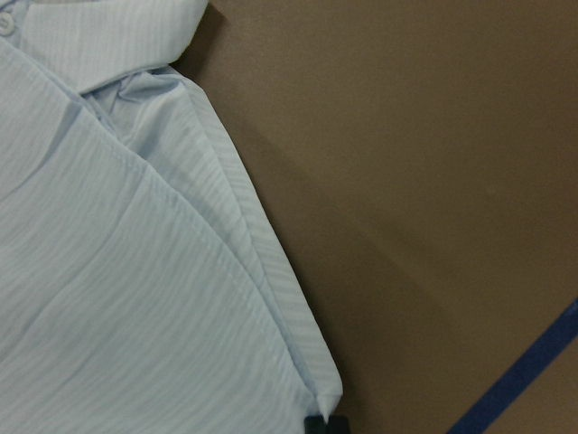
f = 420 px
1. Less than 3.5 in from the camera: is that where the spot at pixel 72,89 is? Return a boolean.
False
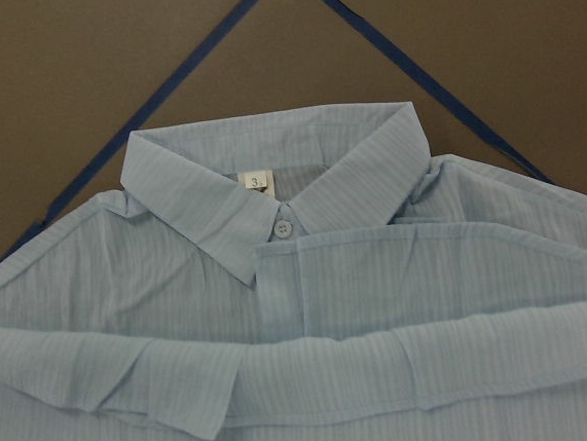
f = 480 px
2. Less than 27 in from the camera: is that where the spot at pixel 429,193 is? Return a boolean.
True
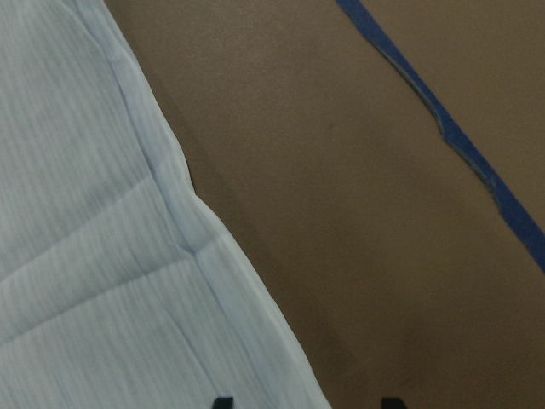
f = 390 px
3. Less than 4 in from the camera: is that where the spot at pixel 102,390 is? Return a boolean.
False
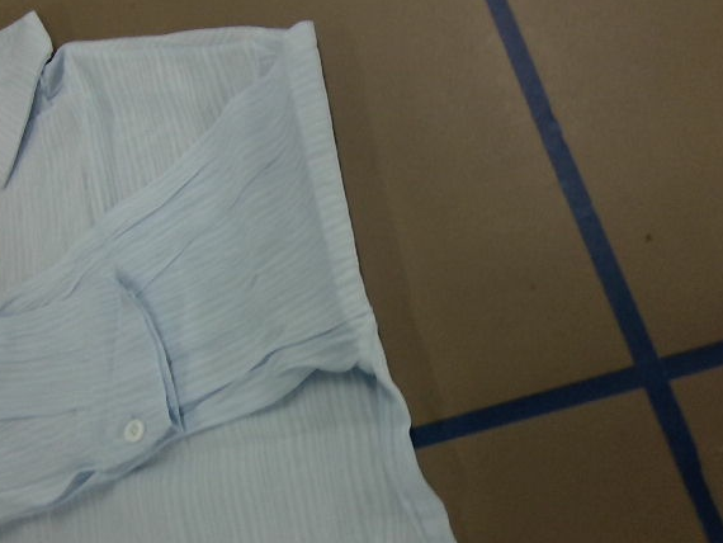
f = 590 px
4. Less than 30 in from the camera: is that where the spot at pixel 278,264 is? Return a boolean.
True
